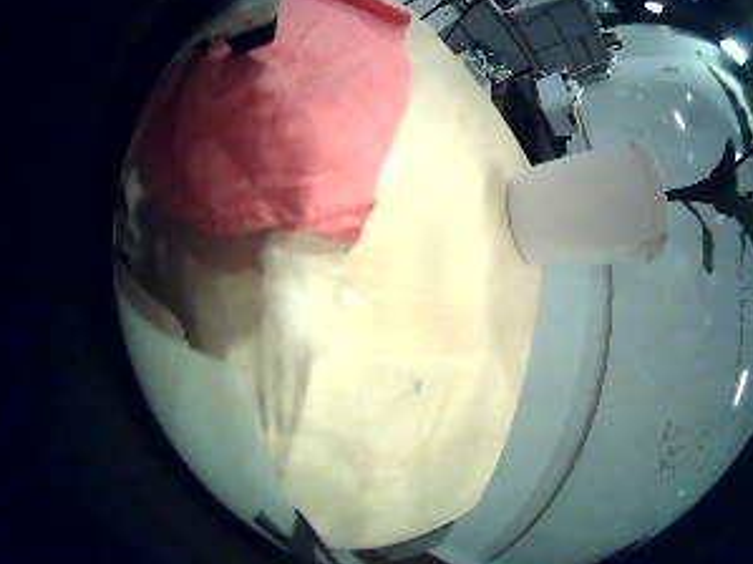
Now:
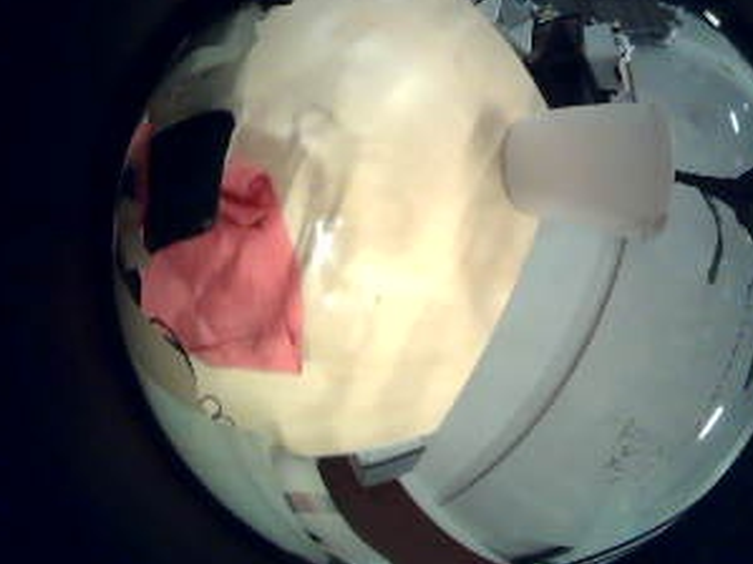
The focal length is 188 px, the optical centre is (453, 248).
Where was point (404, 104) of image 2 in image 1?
[427, 163]
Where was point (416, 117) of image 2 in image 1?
[439, 177]
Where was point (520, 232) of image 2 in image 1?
[529, 285]
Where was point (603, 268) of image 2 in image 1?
[597, 301]
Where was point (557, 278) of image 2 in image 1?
[556, 323]
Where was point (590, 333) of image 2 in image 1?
[603, 366]
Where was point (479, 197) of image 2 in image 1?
[496, 255]
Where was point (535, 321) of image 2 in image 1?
[544, 371]
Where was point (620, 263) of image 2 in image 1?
[612, 292]
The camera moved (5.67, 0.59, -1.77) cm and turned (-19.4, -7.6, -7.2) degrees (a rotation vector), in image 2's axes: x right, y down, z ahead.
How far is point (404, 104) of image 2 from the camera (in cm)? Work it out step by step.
In image 1: (427, 163)
Lens distortion: too large to triangulate
Depth: about 15.0 cm
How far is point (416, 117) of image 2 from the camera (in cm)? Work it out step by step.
In image 1: (439, 177)
Lens distortion: too large to triangulate
Depth: about 16.2 cm
